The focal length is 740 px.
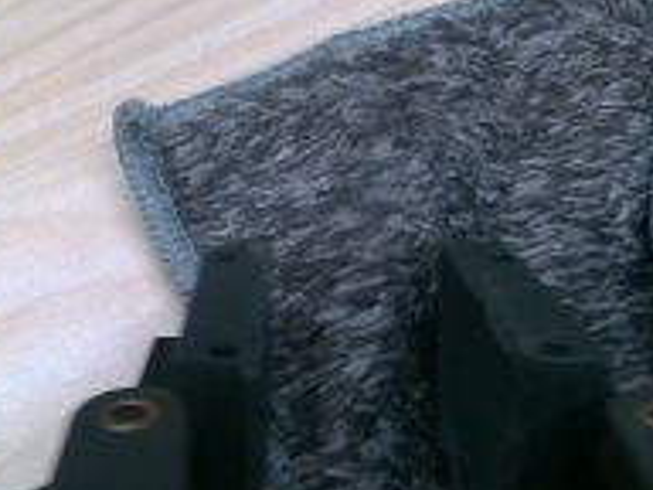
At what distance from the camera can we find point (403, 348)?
0.096 metres

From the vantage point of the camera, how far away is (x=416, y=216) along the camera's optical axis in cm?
10.6

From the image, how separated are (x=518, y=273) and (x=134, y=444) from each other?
49 mm

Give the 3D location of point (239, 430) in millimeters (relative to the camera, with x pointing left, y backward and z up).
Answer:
(9, -72, -18)

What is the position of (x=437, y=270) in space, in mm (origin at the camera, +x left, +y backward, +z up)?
(-15, -102, -4)

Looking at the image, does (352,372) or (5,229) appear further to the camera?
(5,229)

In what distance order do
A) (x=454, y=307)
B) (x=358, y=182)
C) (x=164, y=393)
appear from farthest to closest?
(x=358, y=182), (x=454, y=307), (x=164, y=393)

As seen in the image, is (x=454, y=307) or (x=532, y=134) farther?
(x=532, y=134)

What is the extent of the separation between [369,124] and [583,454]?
6.2cm

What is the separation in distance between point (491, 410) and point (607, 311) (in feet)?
0.100

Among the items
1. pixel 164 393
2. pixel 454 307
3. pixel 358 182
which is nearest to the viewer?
pixel 164 393

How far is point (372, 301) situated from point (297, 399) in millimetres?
17

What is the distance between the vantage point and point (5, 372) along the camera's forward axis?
0.369 ft

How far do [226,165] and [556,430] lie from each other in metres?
0.063

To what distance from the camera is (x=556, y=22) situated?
0.133m

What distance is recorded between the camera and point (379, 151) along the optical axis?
0.375ft

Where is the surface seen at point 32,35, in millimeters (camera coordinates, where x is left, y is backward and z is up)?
(59, -146, 42)

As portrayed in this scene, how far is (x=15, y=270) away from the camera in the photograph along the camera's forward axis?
12.1 centimetres

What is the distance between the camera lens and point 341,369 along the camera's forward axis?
0.095m

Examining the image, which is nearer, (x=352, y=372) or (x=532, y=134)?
(x=352, y=372)

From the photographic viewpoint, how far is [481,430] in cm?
8.1

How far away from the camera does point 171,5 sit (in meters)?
0.150

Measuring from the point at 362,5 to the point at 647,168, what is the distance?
0.067 metres
